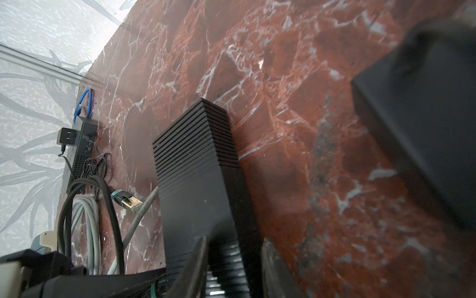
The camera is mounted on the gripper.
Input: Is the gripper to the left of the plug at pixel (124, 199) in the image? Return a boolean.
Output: false
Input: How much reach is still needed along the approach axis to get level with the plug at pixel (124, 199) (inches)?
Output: 3.8 in
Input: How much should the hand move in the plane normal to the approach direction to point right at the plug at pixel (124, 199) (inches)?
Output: 5.0 in to the left, 2.1 in down
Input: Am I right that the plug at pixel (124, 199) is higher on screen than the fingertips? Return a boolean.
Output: true
